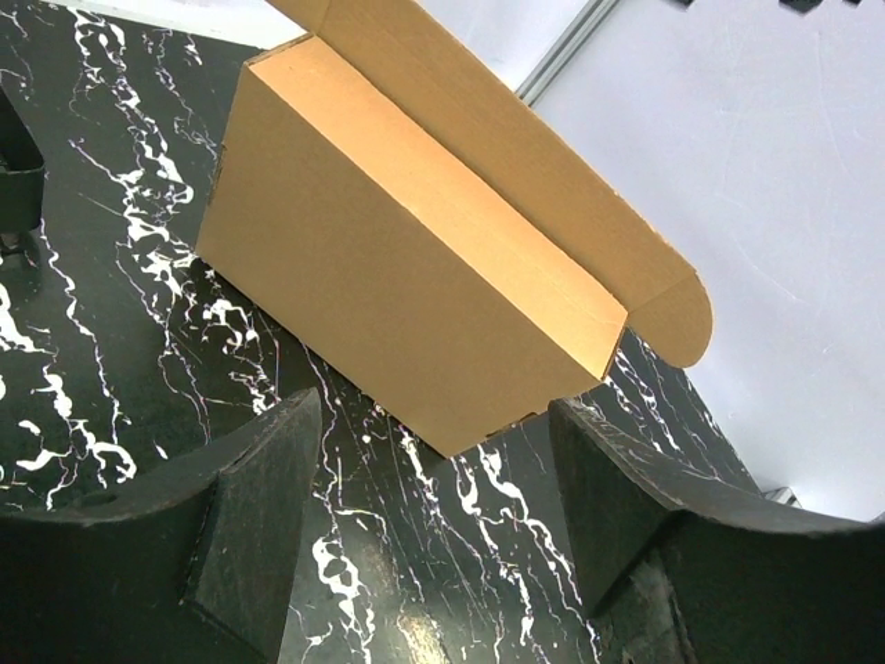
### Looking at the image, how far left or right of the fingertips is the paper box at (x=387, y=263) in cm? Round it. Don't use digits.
left by three centimetres

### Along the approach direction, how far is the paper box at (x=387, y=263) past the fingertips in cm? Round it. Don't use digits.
sixteen centimetres

